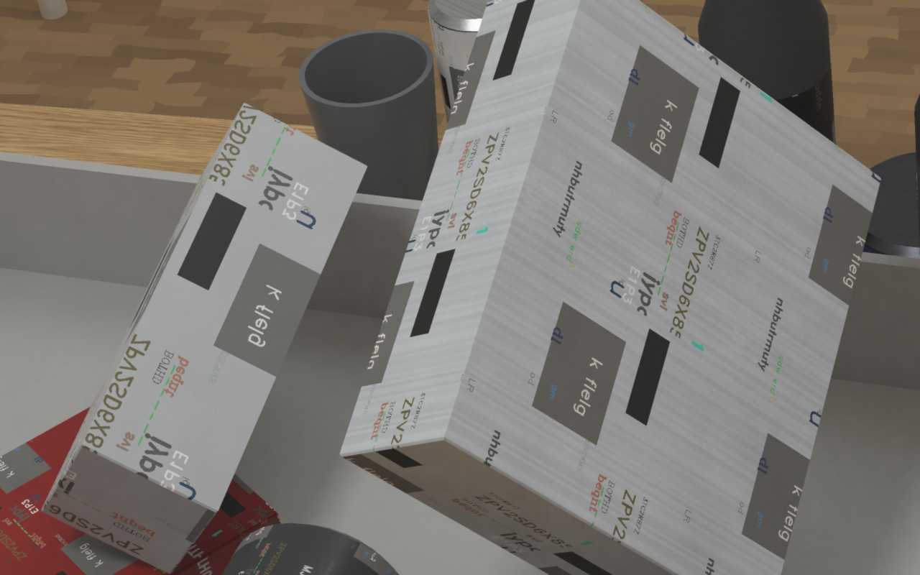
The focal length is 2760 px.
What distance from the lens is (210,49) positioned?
280.6 cm

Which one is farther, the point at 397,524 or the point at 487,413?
the point at 397,524

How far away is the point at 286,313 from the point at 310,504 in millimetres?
108

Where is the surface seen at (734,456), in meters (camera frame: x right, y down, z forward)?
(0.106, 0.065, 1.060)

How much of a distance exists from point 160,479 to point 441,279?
0.598 feet

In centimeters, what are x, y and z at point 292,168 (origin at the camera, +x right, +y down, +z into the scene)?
(-7.5, -5.3, 123.2)

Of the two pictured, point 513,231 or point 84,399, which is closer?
point 513,231

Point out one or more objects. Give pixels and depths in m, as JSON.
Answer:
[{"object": "cup", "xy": [379, 125], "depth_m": 1.325}]

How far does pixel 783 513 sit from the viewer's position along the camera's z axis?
1.073m

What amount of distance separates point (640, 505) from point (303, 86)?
385mm

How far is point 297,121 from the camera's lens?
2684 millimetres

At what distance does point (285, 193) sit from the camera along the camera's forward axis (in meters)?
1.225

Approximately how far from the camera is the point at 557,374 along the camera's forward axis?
1010 millimetres

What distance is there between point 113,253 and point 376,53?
0.169 metres

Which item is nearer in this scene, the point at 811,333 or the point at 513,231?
the point at 513,231

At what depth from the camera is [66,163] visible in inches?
54.01

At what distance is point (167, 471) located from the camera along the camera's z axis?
114.0 cm

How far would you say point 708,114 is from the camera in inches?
42.47
